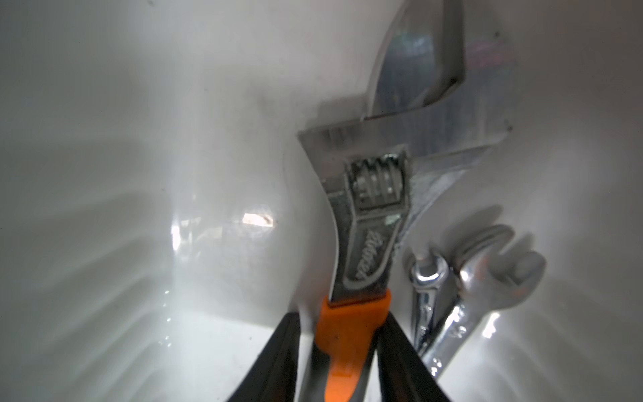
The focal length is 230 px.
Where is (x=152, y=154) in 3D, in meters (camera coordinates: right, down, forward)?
(-0.051, -0.012, 0.066)

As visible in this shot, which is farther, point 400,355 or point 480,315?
point 480,315

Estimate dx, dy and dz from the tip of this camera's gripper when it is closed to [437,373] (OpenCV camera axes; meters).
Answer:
(0.048, 0.020, 0.002)

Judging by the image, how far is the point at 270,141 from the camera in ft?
0.22

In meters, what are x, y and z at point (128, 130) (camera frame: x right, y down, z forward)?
(-0.055, -0.018, 0.063)

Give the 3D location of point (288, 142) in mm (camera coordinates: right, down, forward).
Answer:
(-11, -16, 68)

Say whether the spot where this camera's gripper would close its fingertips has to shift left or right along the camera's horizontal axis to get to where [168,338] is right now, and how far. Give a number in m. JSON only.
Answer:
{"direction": "left", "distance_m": 0.066}

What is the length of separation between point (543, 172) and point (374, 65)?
0.201 feet

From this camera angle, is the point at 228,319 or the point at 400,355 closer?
the point at 400,355

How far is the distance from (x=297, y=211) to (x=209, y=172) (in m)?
0.03

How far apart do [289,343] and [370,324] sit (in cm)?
2.9

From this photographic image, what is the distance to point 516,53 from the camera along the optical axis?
6.0cm

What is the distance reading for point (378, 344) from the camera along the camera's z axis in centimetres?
7.8

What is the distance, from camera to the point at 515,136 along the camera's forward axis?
6.7cm

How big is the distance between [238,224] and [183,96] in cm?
3.9

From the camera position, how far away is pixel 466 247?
0.267 feet

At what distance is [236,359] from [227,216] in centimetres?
6.5

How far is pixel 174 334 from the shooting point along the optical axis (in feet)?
0.31

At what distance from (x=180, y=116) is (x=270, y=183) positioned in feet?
0.10

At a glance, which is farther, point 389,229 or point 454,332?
point 454,332

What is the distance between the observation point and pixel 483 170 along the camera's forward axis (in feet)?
0.23

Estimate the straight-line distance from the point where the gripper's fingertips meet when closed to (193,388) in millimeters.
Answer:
70

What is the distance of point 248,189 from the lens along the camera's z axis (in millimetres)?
73

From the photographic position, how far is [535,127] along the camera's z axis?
0.07m

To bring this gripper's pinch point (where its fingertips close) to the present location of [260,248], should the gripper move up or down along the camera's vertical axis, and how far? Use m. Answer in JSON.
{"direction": "up", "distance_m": 0.034}
